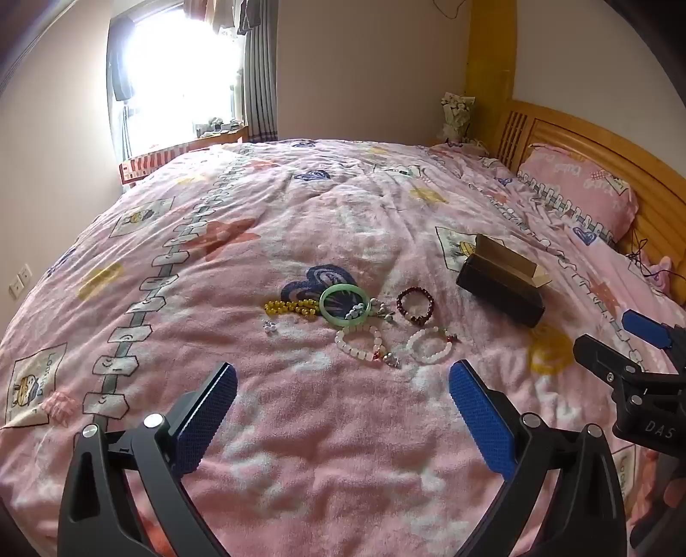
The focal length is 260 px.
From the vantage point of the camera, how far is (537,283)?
0.40 metres

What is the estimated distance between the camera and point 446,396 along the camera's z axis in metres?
0.28

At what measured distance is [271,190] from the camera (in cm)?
67.6

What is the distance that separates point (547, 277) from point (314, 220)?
0.51 meters

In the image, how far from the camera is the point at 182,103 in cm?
179.2

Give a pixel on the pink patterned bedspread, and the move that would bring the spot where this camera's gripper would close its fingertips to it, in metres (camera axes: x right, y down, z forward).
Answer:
(343, 206), offset (0.006, -0.252, 0.491)

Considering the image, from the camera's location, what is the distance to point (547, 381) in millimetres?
279

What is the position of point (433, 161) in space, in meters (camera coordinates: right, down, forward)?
(0.442, -0.639, 1.094)

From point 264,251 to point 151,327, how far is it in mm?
235

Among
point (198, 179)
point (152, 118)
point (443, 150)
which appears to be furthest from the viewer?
point (152, 118)

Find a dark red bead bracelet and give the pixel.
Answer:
[415,305]

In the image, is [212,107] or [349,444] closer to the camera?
[349,444]

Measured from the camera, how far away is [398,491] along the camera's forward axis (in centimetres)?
19.4

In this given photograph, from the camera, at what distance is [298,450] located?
0.22 m

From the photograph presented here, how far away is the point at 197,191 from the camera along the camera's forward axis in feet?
2.24

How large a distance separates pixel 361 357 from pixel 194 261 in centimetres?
35.0

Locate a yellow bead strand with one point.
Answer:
(292, 306)

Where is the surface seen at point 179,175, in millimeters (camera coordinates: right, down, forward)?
(-643, -472, 821)

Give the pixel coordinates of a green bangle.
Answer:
(344, 305)

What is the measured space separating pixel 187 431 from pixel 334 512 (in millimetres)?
195

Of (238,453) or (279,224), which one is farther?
(279,224)
